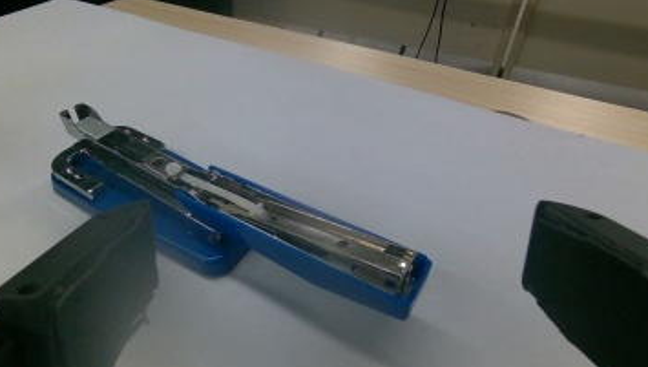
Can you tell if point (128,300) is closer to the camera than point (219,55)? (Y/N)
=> Y
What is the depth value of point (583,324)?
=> 78 millimetres
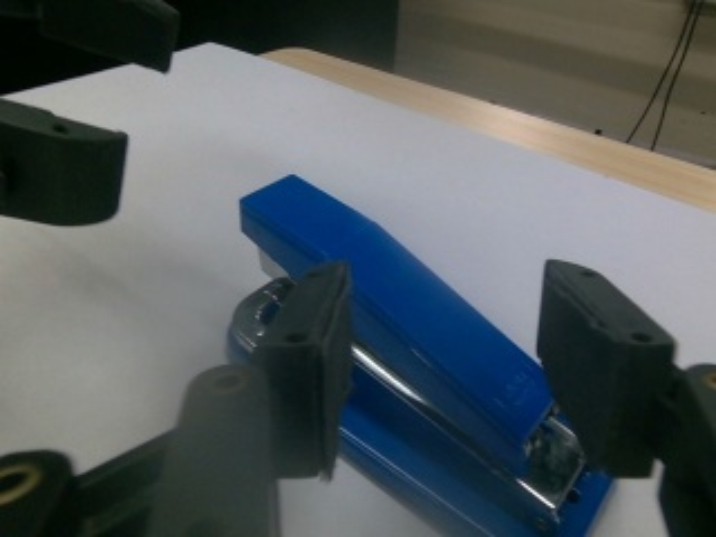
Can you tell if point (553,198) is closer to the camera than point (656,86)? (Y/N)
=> Y
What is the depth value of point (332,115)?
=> 346 millimetres
